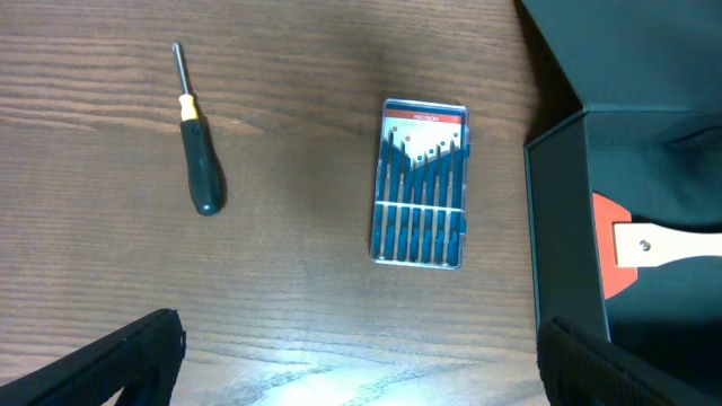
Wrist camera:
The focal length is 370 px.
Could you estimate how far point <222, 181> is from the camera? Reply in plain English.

The distance between the camera and point <222, 181> comes out to 29.4 centimeters.

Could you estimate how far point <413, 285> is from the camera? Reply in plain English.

The distance between the camera and point <413, 285> comes out to 28.9 centimeters.

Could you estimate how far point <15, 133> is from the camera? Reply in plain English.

The distance between the camera and point <15, 133> comes out to 29.1 centimeters.

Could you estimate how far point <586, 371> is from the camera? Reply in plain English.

The distance between the camera and point <586, 371> comes out to 7.6 centimeters.

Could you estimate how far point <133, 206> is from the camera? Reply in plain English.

The distance between the camera and point <133, 206> comes out to 28.8 centimeters.

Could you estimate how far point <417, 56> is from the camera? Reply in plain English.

The distance between the camera and point <417, 56> comes out to 31.8 centimeters.

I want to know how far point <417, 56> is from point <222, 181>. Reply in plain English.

Straight-line distance, point <417, 56> to point <222, 181>: 19.5 centimeters.

